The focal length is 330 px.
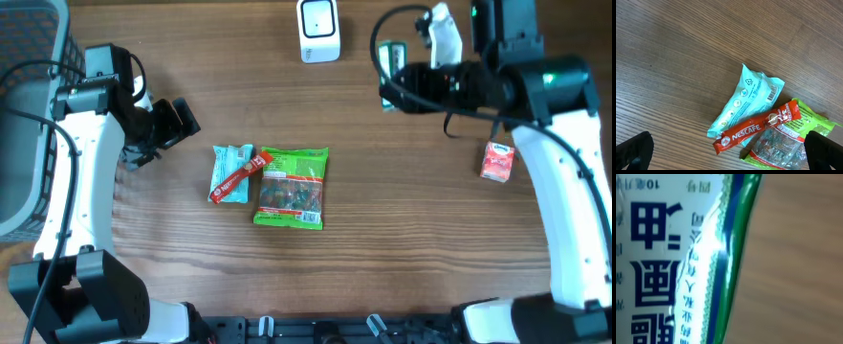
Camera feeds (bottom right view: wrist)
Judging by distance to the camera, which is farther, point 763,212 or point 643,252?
point 763,212

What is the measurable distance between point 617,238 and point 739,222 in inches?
0.85

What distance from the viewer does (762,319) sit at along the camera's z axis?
39.3 cm

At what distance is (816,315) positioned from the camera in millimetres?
379

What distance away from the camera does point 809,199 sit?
395mm

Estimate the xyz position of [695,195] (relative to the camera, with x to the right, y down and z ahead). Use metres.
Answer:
(-0.006, -0.011, 0.056)

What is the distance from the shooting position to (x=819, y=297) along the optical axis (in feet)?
1.248

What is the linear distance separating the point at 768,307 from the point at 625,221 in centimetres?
34.8

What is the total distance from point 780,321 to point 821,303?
0.147 ft

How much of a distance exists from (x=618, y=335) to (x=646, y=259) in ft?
0.053

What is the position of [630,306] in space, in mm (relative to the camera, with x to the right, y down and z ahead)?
(-18, 9, 60)

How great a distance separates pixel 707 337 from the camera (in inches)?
2.59

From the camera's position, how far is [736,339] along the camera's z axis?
0.397 meters

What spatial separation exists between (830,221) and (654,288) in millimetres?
349

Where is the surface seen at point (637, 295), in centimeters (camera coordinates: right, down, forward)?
(-1.7, 0.7, 6.0)

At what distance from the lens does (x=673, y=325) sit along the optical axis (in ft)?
0.209

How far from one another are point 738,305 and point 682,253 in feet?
1.136

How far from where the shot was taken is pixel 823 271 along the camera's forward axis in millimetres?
382

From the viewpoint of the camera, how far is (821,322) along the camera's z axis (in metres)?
0.377

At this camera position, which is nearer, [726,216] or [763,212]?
[726,216]
